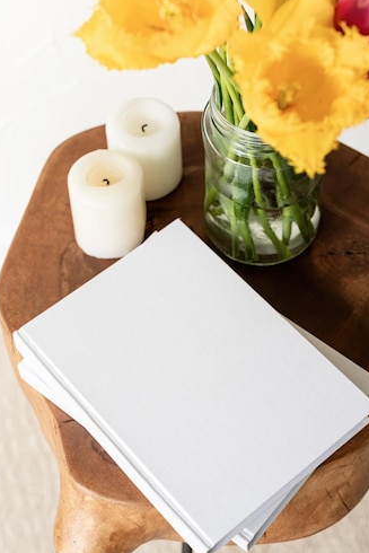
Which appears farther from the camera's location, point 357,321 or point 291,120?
point 357,321

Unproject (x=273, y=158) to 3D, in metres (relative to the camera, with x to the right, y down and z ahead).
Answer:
(0.08, -0.10, 0.70)

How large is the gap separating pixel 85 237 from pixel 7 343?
0.13 metres

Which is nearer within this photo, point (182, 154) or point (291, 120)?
point (291, 120)

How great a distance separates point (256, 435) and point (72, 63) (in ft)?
2.43

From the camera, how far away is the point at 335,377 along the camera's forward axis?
70cm

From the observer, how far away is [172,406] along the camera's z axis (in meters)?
0.68

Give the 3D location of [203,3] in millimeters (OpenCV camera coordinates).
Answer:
(13, -187, 567)

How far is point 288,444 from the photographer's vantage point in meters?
0.66

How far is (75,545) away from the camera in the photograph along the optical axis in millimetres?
741

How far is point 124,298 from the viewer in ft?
2.45

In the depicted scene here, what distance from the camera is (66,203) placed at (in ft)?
2.96

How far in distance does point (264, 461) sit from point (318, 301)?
0.72 ft

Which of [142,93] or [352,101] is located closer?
[352,101]

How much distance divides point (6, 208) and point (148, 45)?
2.96 feet

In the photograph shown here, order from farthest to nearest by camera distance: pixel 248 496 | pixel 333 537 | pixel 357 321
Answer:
1. pixel 333 537
2. pixel 357 321
3. pixel 248 496

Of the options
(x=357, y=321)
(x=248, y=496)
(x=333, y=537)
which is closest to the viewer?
(x=248, y=496)

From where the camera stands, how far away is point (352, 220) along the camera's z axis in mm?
889

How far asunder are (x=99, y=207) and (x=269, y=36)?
30cm

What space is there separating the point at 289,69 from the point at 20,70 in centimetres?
74

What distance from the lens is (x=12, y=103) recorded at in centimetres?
125

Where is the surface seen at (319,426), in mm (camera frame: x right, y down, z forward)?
(112, 123, 674)

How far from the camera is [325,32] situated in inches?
21.1
